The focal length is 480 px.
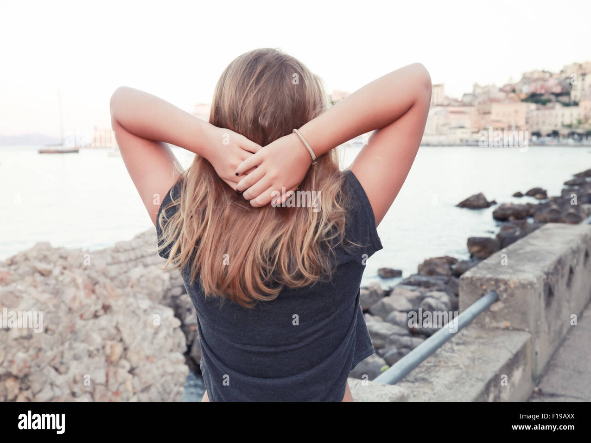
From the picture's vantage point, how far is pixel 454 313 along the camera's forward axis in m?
8.46

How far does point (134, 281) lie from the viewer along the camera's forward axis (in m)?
6.25

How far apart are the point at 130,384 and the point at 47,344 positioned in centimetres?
98

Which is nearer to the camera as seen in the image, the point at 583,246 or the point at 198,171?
the point at 198,171

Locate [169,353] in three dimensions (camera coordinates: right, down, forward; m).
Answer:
(-1.43, 1.50, 5.49)

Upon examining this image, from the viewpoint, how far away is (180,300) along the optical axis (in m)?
8.17

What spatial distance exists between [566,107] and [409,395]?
71.7m

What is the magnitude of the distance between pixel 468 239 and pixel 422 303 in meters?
8.07

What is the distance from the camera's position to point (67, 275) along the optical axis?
5.12 meters

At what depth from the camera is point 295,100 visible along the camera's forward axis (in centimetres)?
103

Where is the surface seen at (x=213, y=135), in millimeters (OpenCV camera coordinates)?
(-174, -185, 1030)

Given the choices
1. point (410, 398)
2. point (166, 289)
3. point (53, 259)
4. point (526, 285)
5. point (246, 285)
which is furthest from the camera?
point (166, 289)

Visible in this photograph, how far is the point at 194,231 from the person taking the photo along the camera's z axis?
1.02 meters

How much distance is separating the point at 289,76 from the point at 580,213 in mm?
7224

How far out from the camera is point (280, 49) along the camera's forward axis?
1.12m

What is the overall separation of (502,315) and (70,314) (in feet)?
12.9

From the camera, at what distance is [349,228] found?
102 centimetres

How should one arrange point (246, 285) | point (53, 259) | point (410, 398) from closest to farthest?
point (246, 285), point (410, 398), point (53, 259)

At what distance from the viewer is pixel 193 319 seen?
25.4 feet

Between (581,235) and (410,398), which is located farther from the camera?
(581,235)

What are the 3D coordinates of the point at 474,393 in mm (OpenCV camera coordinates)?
(763, 732, 2050)

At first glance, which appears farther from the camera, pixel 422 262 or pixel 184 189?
pixel 422 262
